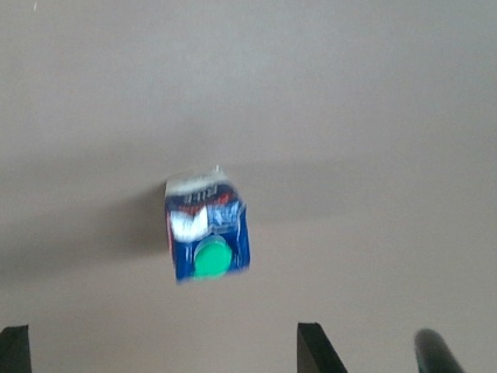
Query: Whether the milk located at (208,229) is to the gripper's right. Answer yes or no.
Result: Yes
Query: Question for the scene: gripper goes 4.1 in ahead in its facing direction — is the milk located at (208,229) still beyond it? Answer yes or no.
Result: Yes
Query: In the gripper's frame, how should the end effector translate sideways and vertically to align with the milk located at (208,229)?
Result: Right by 1.0 in, down by 0.8 in
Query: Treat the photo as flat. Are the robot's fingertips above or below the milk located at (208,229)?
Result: Below
